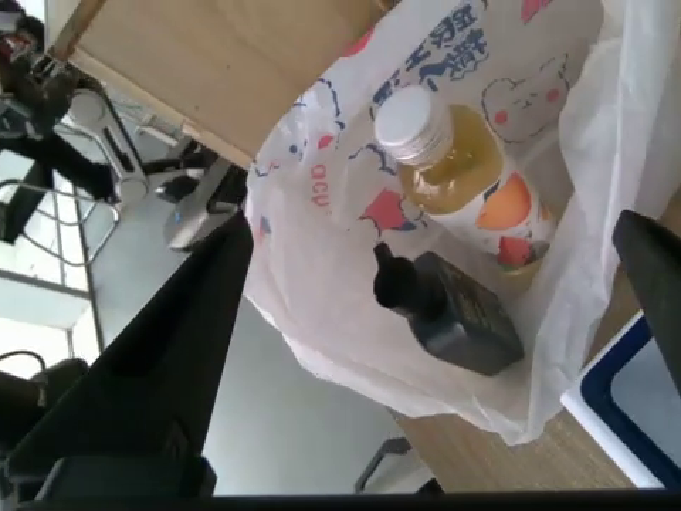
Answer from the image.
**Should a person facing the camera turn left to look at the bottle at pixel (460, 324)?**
yes

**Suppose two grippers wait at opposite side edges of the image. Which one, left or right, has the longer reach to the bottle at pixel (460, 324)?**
left

